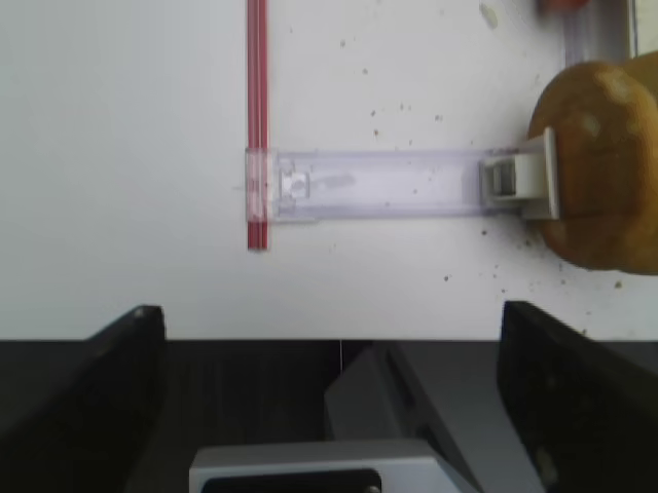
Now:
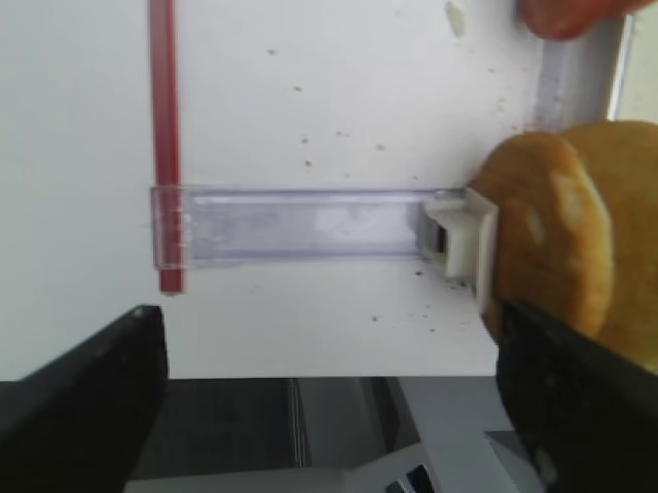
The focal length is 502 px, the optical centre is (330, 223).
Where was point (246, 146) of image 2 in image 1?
[326, 117]
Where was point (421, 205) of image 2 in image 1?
[480, 163]
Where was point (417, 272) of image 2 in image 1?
[483, 231]
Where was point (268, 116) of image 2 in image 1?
[345, 92]
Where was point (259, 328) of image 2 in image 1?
[336, 286]
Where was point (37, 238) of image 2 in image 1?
[144, 200]
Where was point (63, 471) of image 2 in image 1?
on the gripper
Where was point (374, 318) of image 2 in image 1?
[446, 278]
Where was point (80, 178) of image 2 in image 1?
[187, 146]
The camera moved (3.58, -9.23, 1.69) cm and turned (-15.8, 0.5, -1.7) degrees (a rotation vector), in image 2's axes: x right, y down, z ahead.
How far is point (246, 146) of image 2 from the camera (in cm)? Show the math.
Same point in image 1: (326, 117)
Lens distortion: small
With the camera's turn undone = (326, 117) rotated by (15.8, -0.5, 1.7) degrees = (327, -41)
Disparity in y = -41 - 146 = -187 px
Pixels from centre = -41 - 223 = -264 px
Depth = (focal length * move down - pixels from centre * move ahead) / disparity = (502 * (-9.23) - (-264) * 1.69) / (-187) = (-4633.46 - (-446.16)) / (-187) = -4187.3 / (-187) = 22.4 cm
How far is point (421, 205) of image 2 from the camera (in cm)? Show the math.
Same point in image 1: (480, 163)
Lens distortion: small
With the camera's turn undone = (480, 163) rotated by (15.8, -0.5, 1.7) degrees = (490, 19)
Disparity in y = 19 - 205 = -186 px
Pixels from centre = 19 - 223 = -204 px
Depth = (focal length * move down - pixels from centre * move ahead) / disparity = (502 * (-9.23) - (-204) * 1.69) / (-186) = (-4633.46 - (-344.76)) / (-186) = -4288.7 / (-186) = 23.1 cm
